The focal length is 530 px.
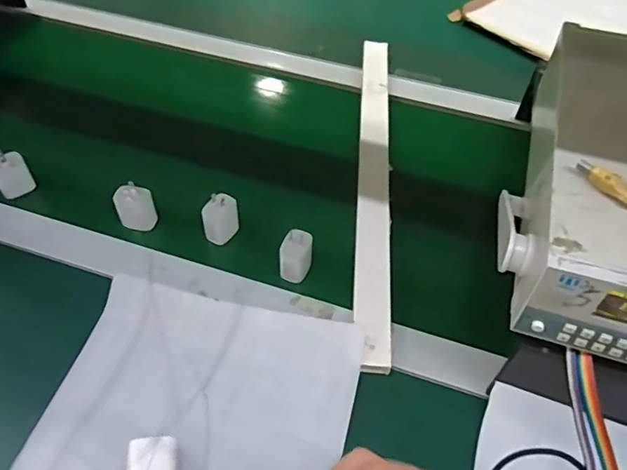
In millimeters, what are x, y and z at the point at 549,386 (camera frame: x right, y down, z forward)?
(197, 127, 442)

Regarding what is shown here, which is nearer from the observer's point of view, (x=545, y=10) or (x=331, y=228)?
(x=331, y=228)

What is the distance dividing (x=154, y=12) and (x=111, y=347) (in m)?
1.28

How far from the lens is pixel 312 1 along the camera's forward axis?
196.5 centimetres

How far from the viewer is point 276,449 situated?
1.573 ft

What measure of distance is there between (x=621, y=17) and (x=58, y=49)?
1080mm

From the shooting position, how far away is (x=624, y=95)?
45.2cm

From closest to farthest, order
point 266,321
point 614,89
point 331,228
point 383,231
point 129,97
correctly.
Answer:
point 614,89 → point 266,321 → point 383,231 → point 331,228 → point 129,97

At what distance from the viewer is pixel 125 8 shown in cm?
145.2

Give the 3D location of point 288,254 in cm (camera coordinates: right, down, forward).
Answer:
(-2.8, 2.2, 59.0)

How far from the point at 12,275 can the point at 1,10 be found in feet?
1.78

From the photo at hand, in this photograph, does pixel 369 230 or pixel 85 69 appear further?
pixel 85 69

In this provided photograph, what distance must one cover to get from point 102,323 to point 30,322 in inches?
4.87

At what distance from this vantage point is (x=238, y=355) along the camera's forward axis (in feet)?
1.73

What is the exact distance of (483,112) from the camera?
81.8 centimetres

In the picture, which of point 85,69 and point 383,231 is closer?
point 383,231

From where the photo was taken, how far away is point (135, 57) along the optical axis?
118.1 centimetres

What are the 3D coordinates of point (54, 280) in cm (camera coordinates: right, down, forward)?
(-29.8, 5.3, 61.0)

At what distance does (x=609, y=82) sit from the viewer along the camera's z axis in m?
0.46

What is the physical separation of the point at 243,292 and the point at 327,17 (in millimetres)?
1587

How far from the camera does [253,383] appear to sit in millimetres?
514

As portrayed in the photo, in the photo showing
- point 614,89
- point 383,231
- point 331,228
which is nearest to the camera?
point 614,89

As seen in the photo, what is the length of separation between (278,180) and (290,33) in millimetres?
1260
